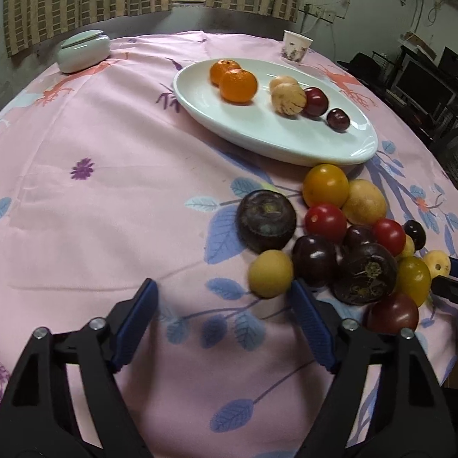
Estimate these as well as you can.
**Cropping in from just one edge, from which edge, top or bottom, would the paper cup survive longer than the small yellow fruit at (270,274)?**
bottom

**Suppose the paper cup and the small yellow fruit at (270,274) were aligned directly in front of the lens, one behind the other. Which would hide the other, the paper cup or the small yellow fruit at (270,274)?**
the small yellow fruit

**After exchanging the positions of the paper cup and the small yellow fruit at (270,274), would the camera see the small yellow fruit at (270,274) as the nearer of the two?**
no

